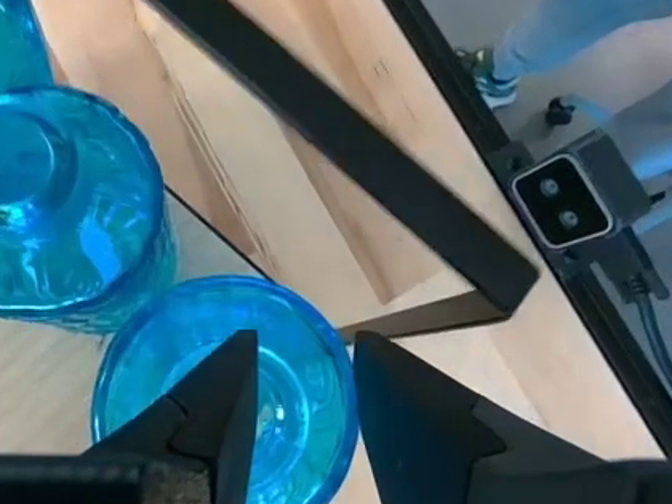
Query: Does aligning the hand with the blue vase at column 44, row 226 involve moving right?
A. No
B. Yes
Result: A
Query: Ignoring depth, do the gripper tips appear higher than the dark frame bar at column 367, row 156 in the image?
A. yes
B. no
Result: B
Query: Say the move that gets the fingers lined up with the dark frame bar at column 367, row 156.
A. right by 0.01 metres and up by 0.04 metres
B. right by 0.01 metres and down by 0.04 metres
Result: A
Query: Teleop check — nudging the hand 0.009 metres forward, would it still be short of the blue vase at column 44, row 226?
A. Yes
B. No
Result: A
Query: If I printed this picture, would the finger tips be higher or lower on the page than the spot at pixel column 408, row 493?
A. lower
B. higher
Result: B
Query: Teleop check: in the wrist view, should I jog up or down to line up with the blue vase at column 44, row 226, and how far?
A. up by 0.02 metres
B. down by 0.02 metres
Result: A
